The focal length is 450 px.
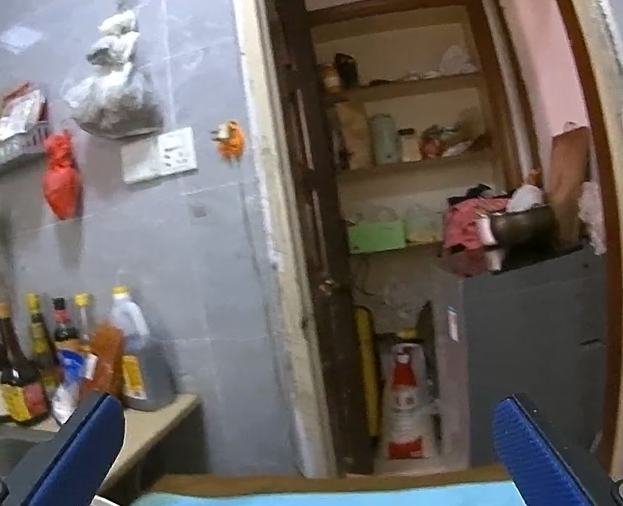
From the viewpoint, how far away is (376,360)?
1.90 m

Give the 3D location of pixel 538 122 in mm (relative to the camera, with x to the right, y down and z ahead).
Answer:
(925, -536, 1587)

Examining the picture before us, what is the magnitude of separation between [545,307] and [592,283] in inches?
6.46

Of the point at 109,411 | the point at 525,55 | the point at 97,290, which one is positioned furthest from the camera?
the point at 525,55

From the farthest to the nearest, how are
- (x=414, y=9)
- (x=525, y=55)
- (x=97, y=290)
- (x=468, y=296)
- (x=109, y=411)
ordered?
(x=414, y=9)
(x=525, y=55)
(x=468, y=296)
(x=97, y=290)
(x=109, y=411)

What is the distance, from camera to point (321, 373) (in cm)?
90.3

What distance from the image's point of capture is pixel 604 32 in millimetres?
666

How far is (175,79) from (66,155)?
0.960ft

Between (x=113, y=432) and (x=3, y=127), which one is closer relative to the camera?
(x=113, y=432)

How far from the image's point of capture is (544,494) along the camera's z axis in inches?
3.00

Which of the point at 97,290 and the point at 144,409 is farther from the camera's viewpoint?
the point at 97,290

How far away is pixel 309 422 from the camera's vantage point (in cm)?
86.0

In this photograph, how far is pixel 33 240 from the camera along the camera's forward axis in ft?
3.08

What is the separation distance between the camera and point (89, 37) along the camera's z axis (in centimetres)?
86.2

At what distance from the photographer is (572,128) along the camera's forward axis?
4.070 feet

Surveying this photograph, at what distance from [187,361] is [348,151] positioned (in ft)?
4.63

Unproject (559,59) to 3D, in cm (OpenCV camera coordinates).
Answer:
(82.8, -65.1, 121.8)

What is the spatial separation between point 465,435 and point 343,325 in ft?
2.03

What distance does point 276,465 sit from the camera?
34.47 inches

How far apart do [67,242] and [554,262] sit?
1.23 metres

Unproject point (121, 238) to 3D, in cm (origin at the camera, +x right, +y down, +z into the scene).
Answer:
(-40.3, -3.3, 88.7)

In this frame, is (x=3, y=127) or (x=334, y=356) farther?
(x=334, y=356)

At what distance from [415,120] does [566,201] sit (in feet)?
3.29
